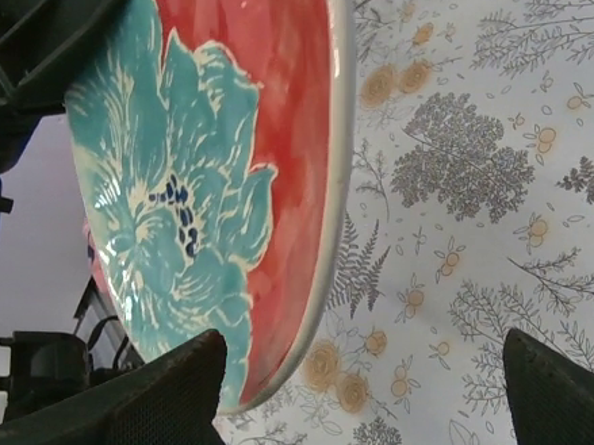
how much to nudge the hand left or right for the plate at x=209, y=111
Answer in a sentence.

Seen from the wrist camera, the plate at x=209, y=111 is offset from the fingertips by 5.1 centimetres left.

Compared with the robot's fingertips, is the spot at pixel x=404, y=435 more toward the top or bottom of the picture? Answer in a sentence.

The spot at pixel x=404, y=435 is nearer the bottom of the picture than the robot's fingertips.

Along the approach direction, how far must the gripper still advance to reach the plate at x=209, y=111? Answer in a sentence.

The forward distance from the fingertips along the tool axis to the plate at x=209, y=111 is 7.1 centimetres.

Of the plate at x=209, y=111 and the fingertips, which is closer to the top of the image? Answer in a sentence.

The plate at x=209, y=111 is closer to the top edge than the fingertips.

